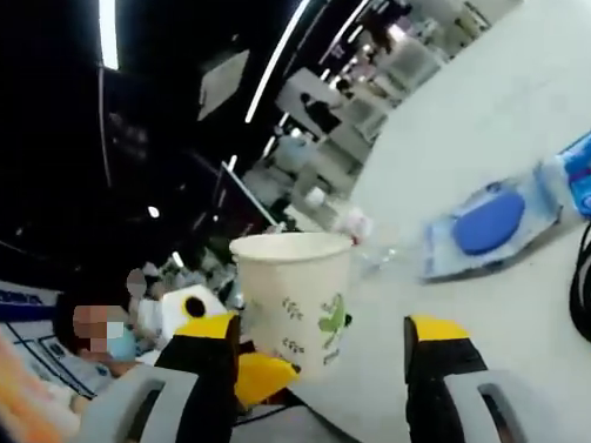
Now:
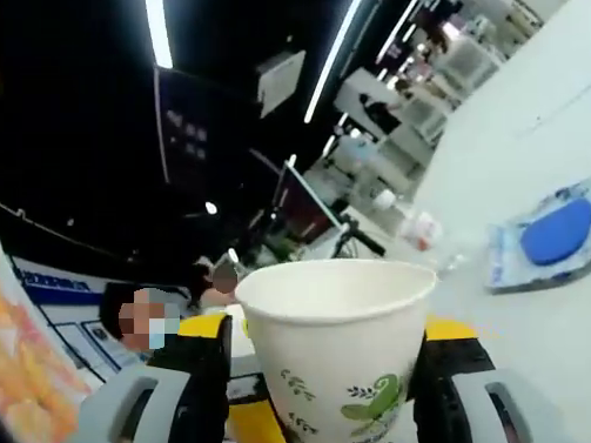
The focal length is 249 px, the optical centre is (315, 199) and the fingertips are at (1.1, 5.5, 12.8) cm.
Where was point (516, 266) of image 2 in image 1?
[448, 256]
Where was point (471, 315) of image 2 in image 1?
[413, 305]
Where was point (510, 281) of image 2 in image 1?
[442, 271]
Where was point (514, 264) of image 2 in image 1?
[445, 255]
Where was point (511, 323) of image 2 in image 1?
[446, 311]
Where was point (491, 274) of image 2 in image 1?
[424, 265]
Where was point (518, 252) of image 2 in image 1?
[450, 243]
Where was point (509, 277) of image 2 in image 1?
[441, 268]
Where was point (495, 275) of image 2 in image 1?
[427, 266]
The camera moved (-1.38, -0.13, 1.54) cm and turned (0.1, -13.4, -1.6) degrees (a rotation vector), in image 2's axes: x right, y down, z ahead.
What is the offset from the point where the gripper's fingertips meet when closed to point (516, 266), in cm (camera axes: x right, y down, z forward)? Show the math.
Match in image 1: (448, 256)
Lens distortion: too large to triangulate
Estimated depth ~ 22.3 cm
Right of the camera ~ 24.6 cm
Down from the camera ~ 8.2 cm
From the fingertips = (right, down, depth) - fingertips = (24.6, 8.2, 22.3) - (1.1, 5.5, 12.8) = (23.5, 2.7, 9.5) cm
If I closed now, would that point be between the fingertips? no
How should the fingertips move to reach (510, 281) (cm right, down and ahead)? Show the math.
Match in image 1: (442, 271)
Lens distortion: too large to triangulate
Estimated depth ~ 21.6 cm
Right of the camera ~ 23.1 cm
Down from the camera ~ 9.8 cm
From the fingertips = (right, down, depth) - fingertips = (23.1, 9.8, 21.6) - (1.1, 5.5, 12.8) = (22.0, 4.3, 8.8) cm
If I closed now, would that point be between the fingertips? no
